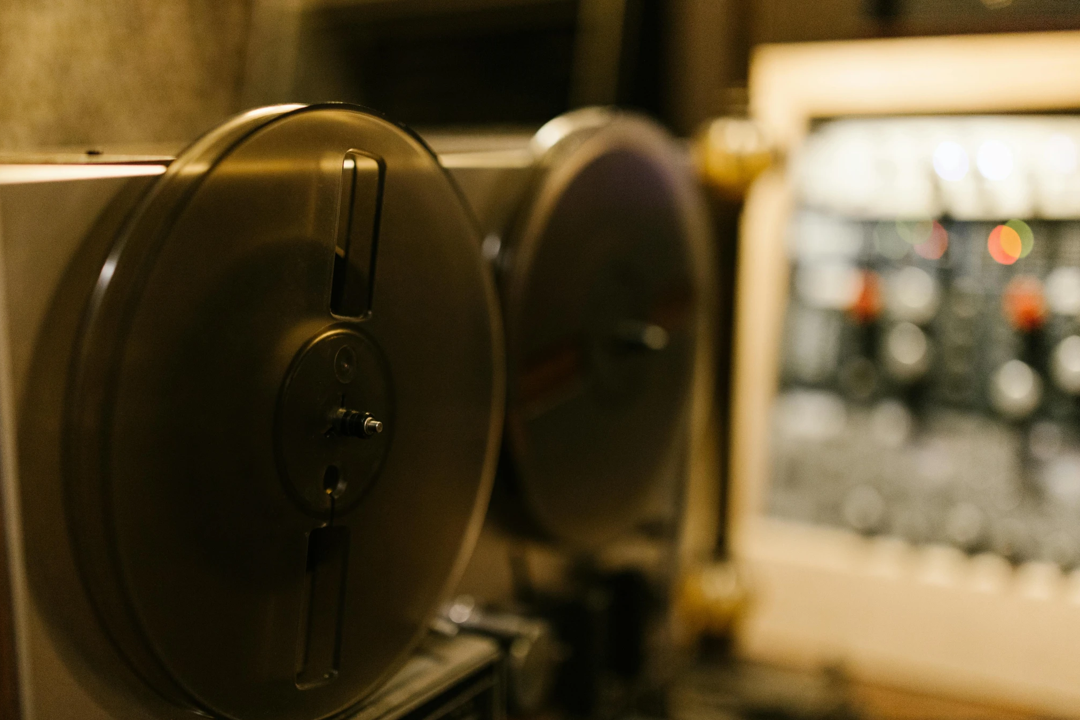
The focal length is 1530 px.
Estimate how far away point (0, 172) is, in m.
0.383
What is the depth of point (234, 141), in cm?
40.7
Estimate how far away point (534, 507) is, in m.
0.558
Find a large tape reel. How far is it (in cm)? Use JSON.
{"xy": [285, 417], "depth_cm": 42.4}
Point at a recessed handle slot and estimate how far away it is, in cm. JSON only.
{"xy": [356, 235], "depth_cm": 44.3}
